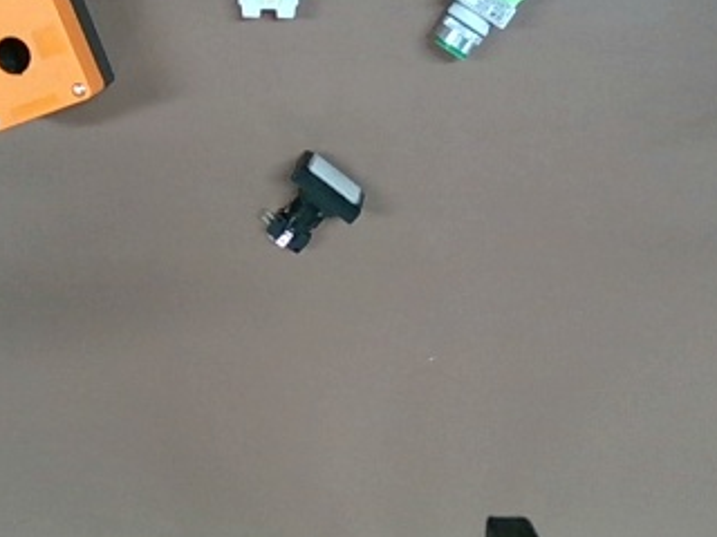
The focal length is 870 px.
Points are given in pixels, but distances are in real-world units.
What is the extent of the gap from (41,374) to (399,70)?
13.40 inches

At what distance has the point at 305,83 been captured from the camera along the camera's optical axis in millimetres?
563

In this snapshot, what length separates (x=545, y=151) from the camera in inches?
23.10

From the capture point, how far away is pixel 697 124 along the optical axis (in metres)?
0.585

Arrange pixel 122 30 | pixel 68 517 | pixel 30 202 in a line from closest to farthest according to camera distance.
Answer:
1. pixel 122 30
2. pixel 30 202
3. pixel 68 517

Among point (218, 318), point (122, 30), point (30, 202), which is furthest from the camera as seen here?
point (218, 318)

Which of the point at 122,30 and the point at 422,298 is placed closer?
the point at 122,30

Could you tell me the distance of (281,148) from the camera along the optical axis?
1.895 ft

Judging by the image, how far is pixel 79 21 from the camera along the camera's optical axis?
51.0cm

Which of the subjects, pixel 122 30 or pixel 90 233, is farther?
pixel 90 233

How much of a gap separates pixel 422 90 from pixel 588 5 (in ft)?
0.382

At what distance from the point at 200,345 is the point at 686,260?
346 mm

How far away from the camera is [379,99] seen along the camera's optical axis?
569mm

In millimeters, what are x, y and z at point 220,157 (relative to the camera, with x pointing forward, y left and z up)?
(578, 93, 75)

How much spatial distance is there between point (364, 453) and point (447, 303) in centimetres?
13.5

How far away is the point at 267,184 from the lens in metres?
0.586

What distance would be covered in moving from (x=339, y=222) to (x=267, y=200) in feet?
0.169

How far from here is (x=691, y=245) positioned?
61.5 cm

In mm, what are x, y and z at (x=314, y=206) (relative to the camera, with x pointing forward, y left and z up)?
(574, 30, 41)

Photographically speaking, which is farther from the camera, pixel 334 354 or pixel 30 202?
pixel 334 354

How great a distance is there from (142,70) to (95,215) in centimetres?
10.8

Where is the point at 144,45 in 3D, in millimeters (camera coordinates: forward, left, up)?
(548, 139, 145)

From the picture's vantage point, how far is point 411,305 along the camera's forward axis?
62.3cm
